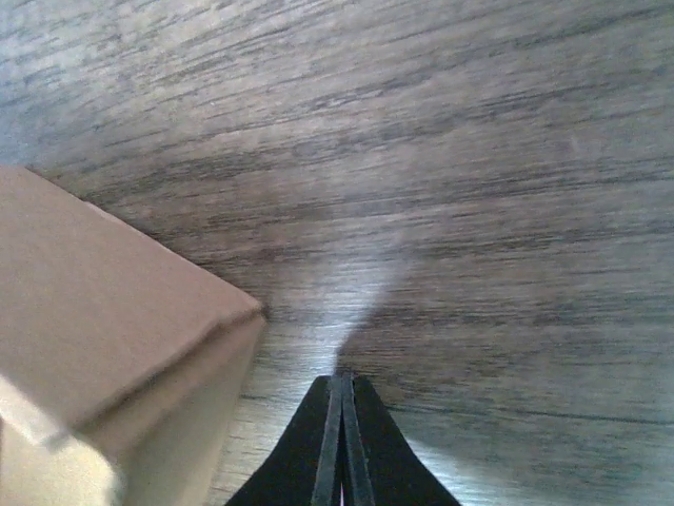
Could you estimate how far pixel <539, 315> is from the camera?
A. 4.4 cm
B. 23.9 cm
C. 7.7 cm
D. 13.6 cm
C
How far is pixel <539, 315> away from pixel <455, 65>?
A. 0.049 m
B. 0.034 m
A
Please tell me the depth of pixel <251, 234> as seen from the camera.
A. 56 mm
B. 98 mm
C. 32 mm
B
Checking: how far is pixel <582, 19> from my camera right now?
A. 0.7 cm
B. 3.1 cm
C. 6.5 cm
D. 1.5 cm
C
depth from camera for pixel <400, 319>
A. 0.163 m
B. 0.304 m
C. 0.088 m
C
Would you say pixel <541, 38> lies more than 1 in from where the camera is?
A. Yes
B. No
A
